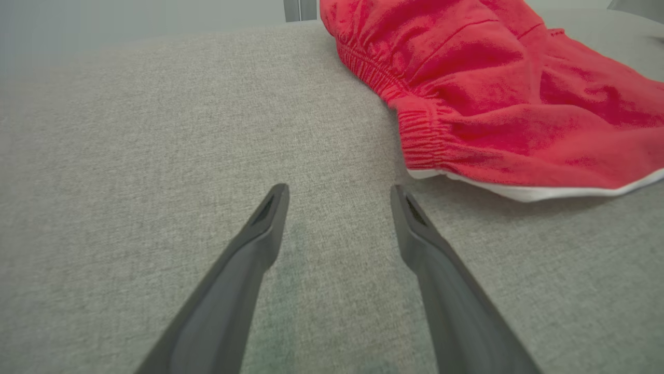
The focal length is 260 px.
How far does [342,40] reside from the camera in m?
0.193

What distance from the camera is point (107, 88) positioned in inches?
7.82

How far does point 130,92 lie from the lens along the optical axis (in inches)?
7.58

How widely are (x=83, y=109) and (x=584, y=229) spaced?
333 mm

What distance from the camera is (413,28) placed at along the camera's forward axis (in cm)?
16.2

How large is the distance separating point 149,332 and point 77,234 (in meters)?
0.067

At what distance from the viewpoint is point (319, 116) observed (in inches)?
6.82

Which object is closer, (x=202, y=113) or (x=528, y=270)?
(x=528, y=270)

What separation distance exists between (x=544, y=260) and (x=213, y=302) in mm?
142

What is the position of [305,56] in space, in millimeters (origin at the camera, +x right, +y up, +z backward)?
(-24, 110, -228)

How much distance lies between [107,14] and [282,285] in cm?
67.6

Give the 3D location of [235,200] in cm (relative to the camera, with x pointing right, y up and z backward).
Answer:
(-5.1, -1.2, -13.2)

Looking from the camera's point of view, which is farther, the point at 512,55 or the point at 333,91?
the point at 333,91

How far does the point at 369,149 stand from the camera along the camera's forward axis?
15.5cm

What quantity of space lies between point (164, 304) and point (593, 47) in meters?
0.440

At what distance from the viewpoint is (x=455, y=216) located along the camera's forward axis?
0.422 feet

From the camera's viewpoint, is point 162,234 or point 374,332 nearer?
point 374,332

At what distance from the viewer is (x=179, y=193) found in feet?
0.438

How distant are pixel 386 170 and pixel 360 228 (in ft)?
0.130

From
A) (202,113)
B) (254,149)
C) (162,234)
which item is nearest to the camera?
(162,234)

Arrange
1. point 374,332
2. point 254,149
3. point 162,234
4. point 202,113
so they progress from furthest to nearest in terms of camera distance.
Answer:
point 202,113 → point 254,149 → point 162,234 → point 374,332

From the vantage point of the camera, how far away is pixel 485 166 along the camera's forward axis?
112 millimetres

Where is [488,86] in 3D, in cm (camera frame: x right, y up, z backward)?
(8.1, 4.7, -13.0)
